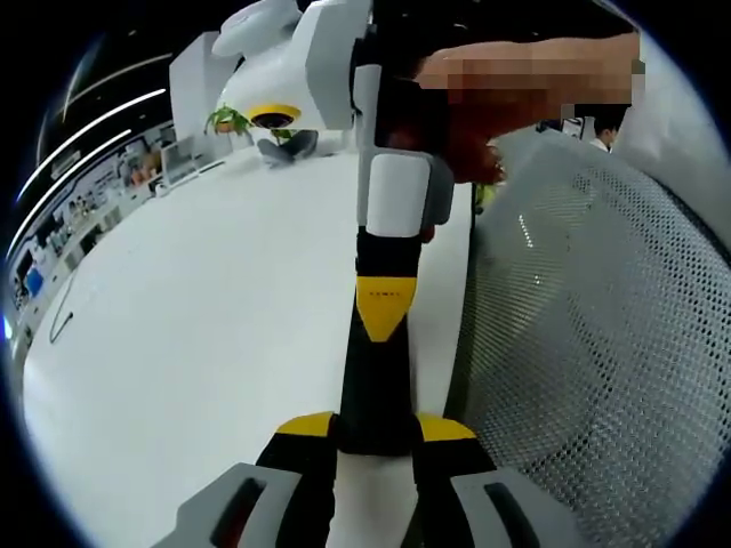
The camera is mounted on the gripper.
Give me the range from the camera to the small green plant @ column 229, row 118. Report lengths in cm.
About 44.0cm.
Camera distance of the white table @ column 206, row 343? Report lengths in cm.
About 15.7cm.
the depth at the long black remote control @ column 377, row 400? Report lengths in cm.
About 11.8cm.
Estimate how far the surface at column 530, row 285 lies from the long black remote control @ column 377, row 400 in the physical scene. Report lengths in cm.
About 13.4cm.
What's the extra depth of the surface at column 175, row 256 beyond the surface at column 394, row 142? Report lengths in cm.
About 18.3cm.
